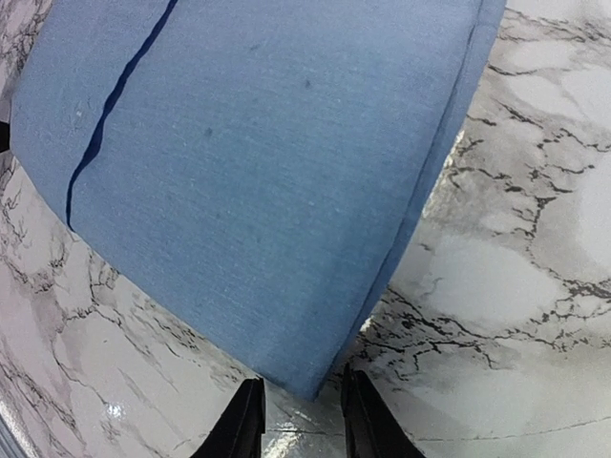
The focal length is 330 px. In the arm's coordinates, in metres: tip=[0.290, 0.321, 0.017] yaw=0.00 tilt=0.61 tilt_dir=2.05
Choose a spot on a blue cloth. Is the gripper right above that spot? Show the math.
Blue cloth: at (258, 183)
Spot straight below the gripper: (304, 388)
Error right in the picture ≈ -0.012 m
Error up in the picture ≈ 0.065 m
Picture right, in the arm's axes = (cos(yaw), sin(yaw)) = (cos(0.00), sin(0.00)) = (1.000, 0.000)
Picture up, in the arm's axes = (-sin(yaw), cos(yaw)) = (0.000, 1.000)
Move = error right × picture right + error up × picture up = -0.012 × (1.000, 0.000) + 0.065 × (0.000, 1.000) = (-0.012, 0.065) m
New position = tip + move = (0.290, 0.321) + (-0.012, 0.065) = (0.278, 0.386) m
Distance to move = √((-0.012)² + 0.065²) = 0.066 m
Lined up (within 0.02 m)? 0.066 ≥ 0.02, so no
